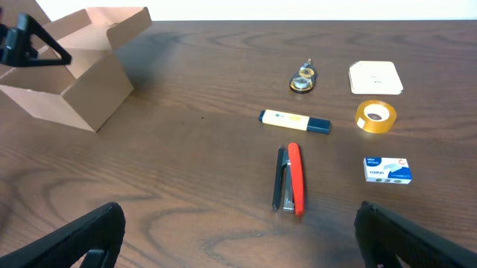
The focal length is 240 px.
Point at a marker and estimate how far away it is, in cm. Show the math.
Position in the image: (272, 117)
Opposite edges: (260, 115), (329, 127)
Size in pixels = √((329 - 260)² + (127 - 115)²) = 70 px
Actual size ≈ 11.4 cm
Distance from the camera = focal length × actual size / size in pixels = 240 × 11.4 / 70 = 39.1 cm
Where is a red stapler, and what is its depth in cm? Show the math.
Position in the image: (288, 160)
Opposite edges: (275, 179), (302, 179)
Size in pixels = 302 - 275 = 27 px
Actual size ≈ 3.9 cm
Distance from the camera = focal length × actual size / size in pixels = 240 × 3.9 / 27 = 34.7 cm
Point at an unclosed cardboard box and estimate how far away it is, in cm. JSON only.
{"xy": [71, 95], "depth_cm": 41.3}
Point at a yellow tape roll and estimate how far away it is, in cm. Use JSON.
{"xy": [376, 115], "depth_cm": 37.4}
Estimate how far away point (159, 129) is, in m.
0.453
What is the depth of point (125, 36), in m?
0.490
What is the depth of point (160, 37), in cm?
68.0
